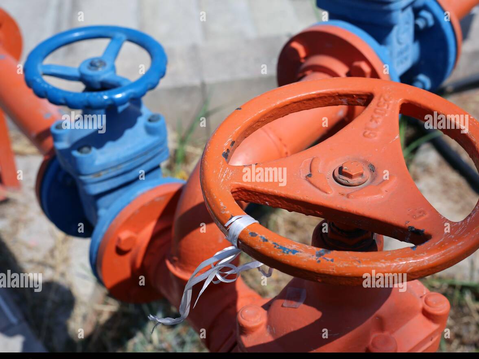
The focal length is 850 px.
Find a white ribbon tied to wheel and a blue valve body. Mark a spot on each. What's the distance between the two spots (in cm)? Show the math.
White ribbon tied to wheel: pixel (216, 269), depth ≈ 79.4 cm
Blue valve body: pixel (100, 133), depth ≈ 100.9 cm
Offset across the image ≈ 20.7 cm
Depth offset = 100.9 − 79.4 = 21.5 cm
Straight-line distance = √(offset across the image² + depth offset²) = √(20.7² + 21.5²) = 29.8 cm
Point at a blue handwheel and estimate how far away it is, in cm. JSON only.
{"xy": [95, 69], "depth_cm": 100.7}
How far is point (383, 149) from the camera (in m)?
0.79
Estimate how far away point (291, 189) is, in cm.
75.8
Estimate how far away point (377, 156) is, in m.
0.79
